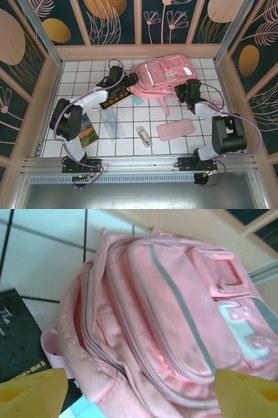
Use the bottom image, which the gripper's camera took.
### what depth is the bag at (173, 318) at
21.5 centimeters

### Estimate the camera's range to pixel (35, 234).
24.2 centimeters

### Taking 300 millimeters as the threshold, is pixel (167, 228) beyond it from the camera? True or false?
true

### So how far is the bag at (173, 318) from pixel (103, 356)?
10.0 centimeters

